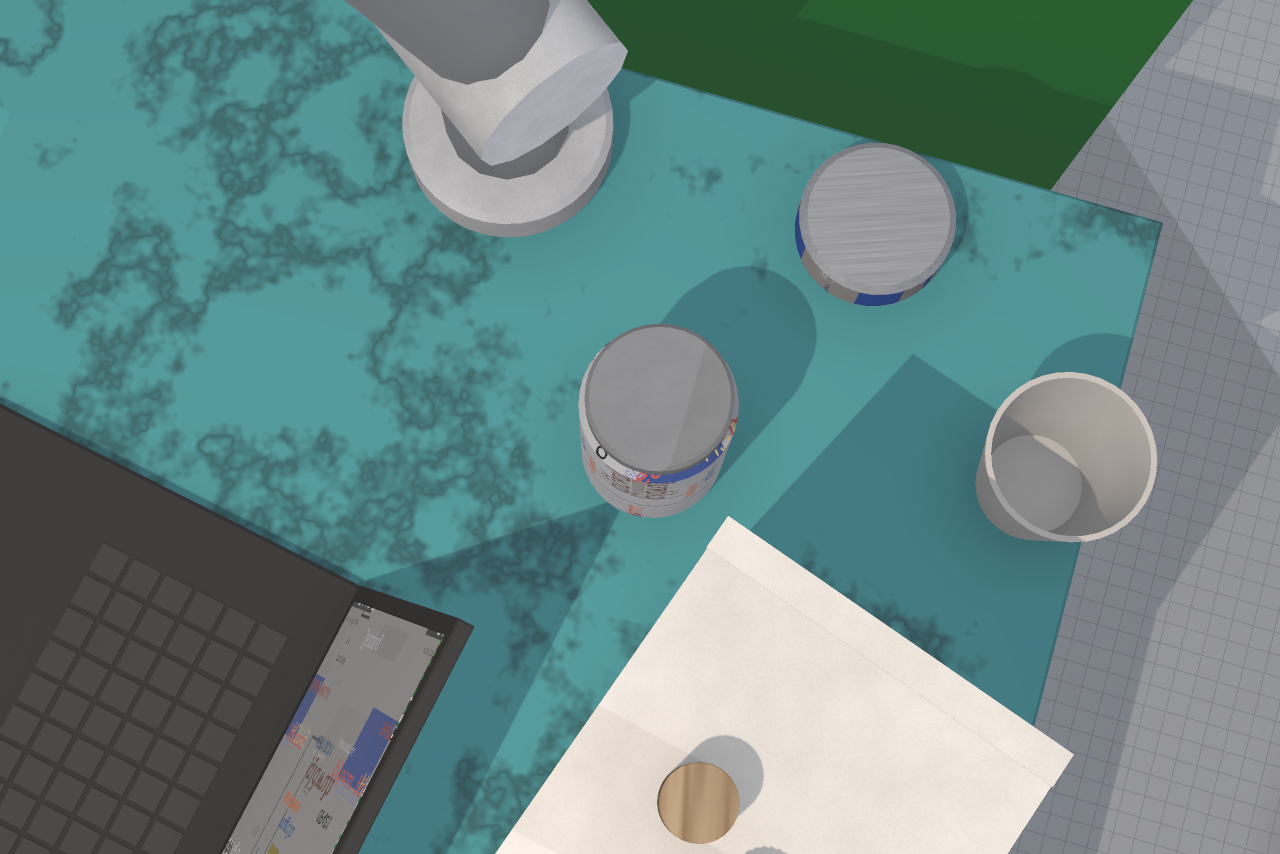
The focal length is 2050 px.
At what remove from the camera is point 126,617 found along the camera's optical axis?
3.538 feet

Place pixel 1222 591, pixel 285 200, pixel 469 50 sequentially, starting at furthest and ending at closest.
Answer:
pixel 1222 591 → pixel 285 200 → pixel 469 50

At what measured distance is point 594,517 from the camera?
3.626 ft

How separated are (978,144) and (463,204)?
27.30 inches

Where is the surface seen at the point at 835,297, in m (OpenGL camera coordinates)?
(0.108, 0.071, -1.129)

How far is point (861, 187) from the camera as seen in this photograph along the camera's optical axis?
1.103 m

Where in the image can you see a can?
(874, 224)

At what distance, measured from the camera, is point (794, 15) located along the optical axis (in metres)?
1.523

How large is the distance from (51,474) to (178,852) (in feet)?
0.694

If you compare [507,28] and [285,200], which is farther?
[285,200]

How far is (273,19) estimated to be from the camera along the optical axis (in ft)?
3.775

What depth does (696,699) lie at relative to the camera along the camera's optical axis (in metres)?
0.782

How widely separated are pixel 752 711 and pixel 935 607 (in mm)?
339

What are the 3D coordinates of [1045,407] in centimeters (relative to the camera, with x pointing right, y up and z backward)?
(21.2, 1.0, -106.7)

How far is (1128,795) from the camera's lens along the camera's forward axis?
171.8cm

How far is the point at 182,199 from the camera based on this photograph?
44.56 inches

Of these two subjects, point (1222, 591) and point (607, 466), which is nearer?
point (607, 466)

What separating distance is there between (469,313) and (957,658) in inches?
12.76

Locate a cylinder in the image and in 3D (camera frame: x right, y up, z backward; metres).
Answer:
(698, 802), at (0.021, -0.137, -0.748)
